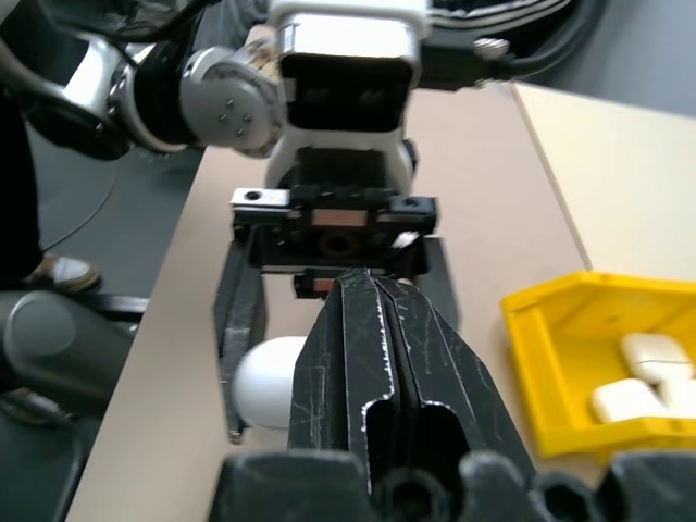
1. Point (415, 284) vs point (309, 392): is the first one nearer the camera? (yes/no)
No.
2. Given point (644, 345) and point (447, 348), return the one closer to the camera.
point (447, 348)
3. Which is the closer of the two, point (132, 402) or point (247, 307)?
Point (247, 307) is closer to the camera.
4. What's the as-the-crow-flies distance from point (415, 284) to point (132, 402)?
That's roughly 8.2 inches.
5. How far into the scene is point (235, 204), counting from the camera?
Estimated at 5.7 inches.
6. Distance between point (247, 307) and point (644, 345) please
approx 13.9 inches
